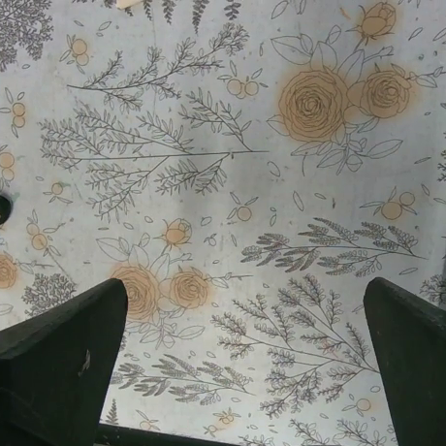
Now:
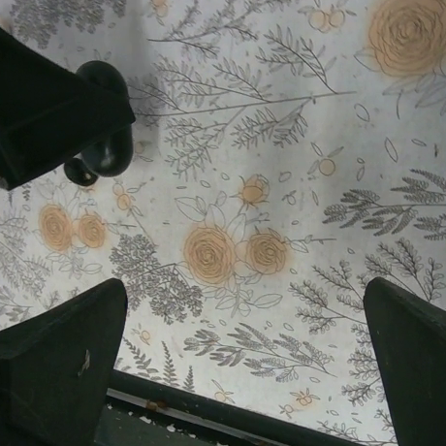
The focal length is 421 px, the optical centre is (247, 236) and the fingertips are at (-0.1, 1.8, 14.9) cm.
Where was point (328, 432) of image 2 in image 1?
[248, 445]
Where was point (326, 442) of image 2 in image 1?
out of view
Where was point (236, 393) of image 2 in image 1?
[161, 420]
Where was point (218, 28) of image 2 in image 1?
[141, 83]
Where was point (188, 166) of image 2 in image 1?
[111, 208]
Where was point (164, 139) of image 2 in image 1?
[85, 182]
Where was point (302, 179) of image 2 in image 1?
[222, 224]
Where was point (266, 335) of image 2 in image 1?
[190, 364]
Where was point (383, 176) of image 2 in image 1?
[292, 223]
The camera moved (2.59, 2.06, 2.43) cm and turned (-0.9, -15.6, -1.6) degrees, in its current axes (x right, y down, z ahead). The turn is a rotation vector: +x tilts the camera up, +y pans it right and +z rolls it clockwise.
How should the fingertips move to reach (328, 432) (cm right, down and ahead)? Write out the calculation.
Same point in image 1: (248, 445)
Lens distortion: small
Corrected for the turn = (248, 445) rotated by (0.9, 15.6, 1.6) degrees = (359, 446)
Disparity in x = 359 - 328 = 31 px
Pixels from centre = 359 - 247 = 112 px
Depth = (focal length * move right - pixels from centre * move ahead) / disparity = (421 * 2.59 - 112 * 2.43) / 31 = (1090.39 - 272.16) / 31 = 818.23 / 31 = 26.4 cm
Right of the camera = (x - centre x) * depth / focal length = (328 - 247) * 26.4 / 421 = 5.1 cm
Down from the camera = (y - centre y) * depth / focal length = (432 - 236) * 26.4 / 421 = 12.3 cm
Offset = (right, down, depth) - fingertips = (5.1, 12.3, 26.4) - (-0.1, 1.8, 14.9) = (5.2, 10.5, 11.5) cm
Between the fingers? no
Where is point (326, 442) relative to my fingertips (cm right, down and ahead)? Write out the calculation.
Same point in image 1: out of view, so can't triangulate
Estimated depth: about 26.8 cm
Right of the camera = (x - centre x) * depth / focal length = (326 - 247) * 26.8 / 421 = 5.0 cm
Down from the camera = (y - centre y) * depth / focal length = (442 - 236) * 26.8 / 421 = 13.1 cm
Offset = (right, down, depth) - fingertips = (5.0, 13.1, 26.8) - (-0.1, 1.8, 14.9) = (5.1, 11.3, 11.9) cm
Between the fingers? no
